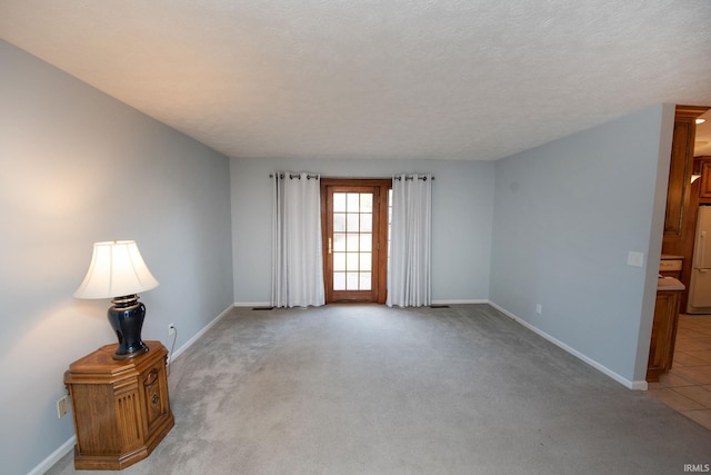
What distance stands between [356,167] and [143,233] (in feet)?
9.76

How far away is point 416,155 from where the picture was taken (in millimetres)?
4188

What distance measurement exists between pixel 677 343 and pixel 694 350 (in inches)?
8.4

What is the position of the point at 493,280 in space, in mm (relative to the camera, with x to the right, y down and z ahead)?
(2346, 735, 4711)

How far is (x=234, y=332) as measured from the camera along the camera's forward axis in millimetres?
3639

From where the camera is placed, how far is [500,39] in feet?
4.73

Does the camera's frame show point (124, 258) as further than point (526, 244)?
No

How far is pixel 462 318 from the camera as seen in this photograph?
13.6 feet

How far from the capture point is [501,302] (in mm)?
4465

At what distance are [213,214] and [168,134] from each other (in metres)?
1.25

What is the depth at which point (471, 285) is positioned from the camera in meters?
4.85

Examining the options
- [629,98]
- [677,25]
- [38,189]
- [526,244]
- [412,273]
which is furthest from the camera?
[412,273]

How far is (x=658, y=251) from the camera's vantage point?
2.35 metres

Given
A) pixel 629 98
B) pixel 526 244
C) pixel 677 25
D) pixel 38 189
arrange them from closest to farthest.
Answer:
pixel 677 25 < pixel 38 189 < pixel 629 98 < pixel 526 244

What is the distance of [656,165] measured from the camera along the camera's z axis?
2285mm

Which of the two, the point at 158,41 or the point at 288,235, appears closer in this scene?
the point at 158,41

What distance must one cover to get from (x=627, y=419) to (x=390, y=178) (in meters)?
3.70

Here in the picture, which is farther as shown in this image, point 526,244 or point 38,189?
point 526,244

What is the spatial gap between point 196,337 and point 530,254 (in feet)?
14.6

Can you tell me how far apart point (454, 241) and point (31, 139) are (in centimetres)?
480

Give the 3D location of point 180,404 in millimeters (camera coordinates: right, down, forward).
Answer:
(-1413, 1345, 2242)

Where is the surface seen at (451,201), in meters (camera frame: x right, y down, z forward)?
(1.62, -0.60, 4.69)

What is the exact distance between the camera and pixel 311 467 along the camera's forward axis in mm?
1686
